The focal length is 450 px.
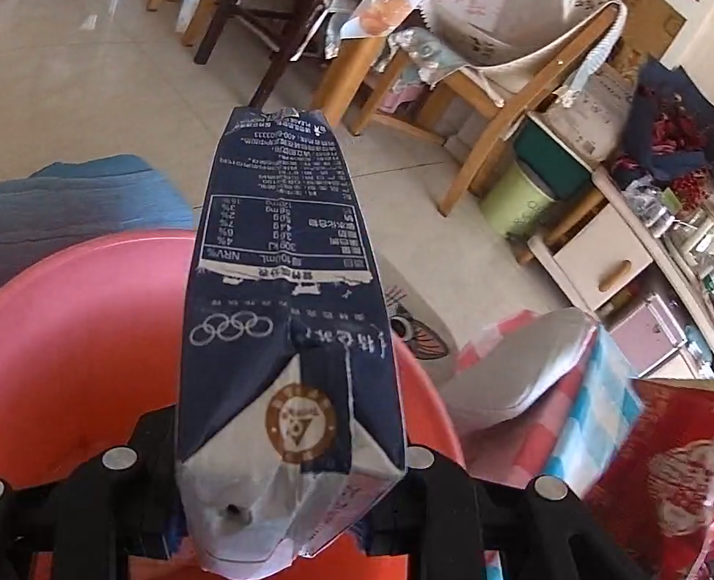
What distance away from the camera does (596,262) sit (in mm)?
1362

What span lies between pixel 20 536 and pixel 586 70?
1457 millimetres

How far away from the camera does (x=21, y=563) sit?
50 millimetres

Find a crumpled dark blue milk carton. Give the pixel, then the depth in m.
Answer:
(284,287), 0.084 m

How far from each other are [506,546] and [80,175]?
25.8 cm

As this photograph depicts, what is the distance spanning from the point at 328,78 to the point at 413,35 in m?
0.308

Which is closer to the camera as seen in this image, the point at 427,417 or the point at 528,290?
the point at 427,417

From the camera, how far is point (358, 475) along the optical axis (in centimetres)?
6.7

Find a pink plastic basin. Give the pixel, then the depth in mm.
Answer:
[34, 368], 139 mm

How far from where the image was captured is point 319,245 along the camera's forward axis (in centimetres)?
9.5

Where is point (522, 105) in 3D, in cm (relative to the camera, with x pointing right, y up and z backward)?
(50.6, 52.1, -118.0)

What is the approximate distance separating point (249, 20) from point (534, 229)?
3.942 feet

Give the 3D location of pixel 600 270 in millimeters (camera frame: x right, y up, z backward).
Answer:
(828, 49, -1360)

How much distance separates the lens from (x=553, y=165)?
4.680ft

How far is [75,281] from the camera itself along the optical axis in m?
0.148

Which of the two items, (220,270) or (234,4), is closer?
(220,270)

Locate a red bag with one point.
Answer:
(694, 471)

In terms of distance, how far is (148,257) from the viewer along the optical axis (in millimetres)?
171

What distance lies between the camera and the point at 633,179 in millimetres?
1234
